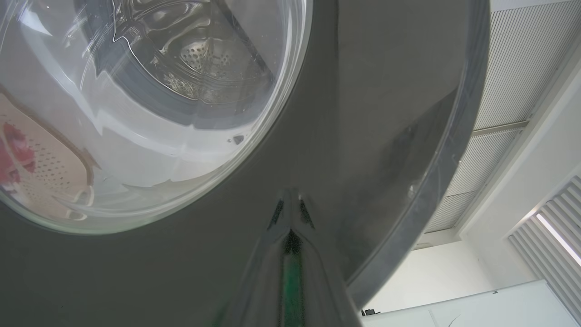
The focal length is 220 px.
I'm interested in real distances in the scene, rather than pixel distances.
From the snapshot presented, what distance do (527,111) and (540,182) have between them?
2.138 ft

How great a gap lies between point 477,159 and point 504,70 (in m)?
0.910

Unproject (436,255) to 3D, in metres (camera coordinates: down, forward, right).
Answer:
(1.003, 2.749, 1.821)

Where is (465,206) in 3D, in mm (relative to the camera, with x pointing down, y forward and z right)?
(372, 2651, 2125)

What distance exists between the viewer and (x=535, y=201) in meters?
1.919

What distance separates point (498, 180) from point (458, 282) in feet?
3.978

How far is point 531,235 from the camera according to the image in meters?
1.983

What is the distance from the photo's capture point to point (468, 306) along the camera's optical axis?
4.115 feet

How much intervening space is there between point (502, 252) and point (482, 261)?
339mm

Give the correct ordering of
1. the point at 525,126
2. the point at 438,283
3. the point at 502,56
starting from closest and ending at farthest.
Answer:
the point at 502,56 → the point at 525,126 → the point at 438,283

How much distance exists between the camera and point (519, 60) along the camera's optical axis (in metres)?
1.453

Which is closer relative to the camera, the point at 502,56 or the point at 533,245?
the point at 502,56

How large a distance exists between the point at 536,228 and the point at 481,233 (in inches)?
25.65

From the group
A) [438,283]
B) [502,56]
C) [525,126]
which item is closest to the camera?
[502,56]

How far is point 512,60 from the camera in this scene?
1.445m

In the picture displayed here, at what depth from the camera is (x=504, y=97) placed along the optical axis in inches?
65.14

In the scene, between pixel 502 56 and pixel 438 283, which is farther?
pixel 438 283

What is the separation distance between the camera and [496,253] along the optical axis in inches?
93.25

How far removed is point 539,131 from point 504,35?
1042 millimetres

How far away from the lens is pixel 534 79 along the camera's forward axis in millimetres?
1573

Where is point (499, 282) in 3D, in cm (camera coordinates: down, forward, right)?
(116.7, 232.7, 227.5)

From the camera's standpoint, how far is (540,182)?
1865 millimetres
